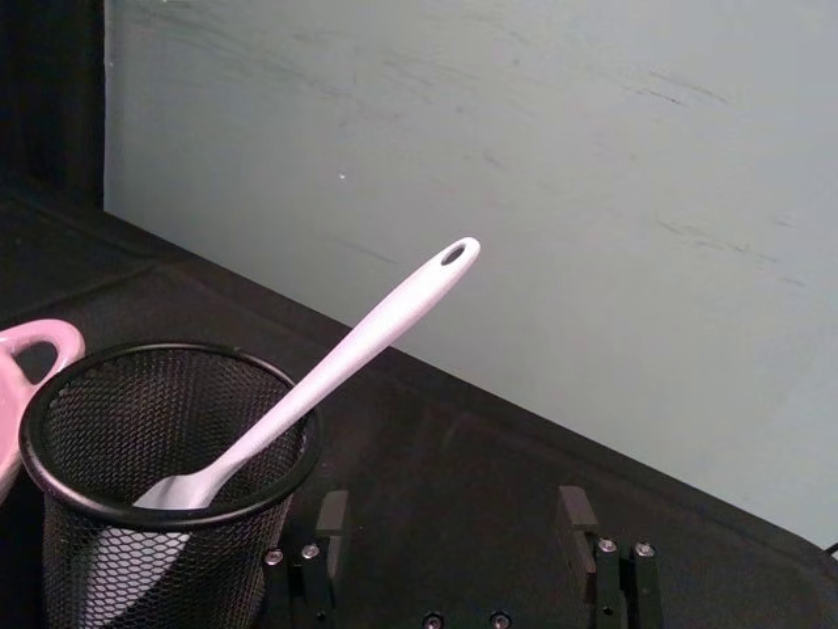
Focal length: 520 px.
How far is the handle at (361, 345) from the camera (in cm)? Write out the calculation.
Actual size ≈ 13.6 cm
Edge pixels: (219, 473), (477, 241)
Size in pixels = √((477 − 219)² + (473 − 241)²) = 347 px
Depth = focal length × actual size ÷ size in pixels = 520 × 13.6 ÷ 347 = 20.4 cm
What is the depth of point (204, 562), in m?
0.158
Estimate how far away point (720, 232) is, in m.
0.609
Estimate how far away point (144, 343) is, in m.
0.197
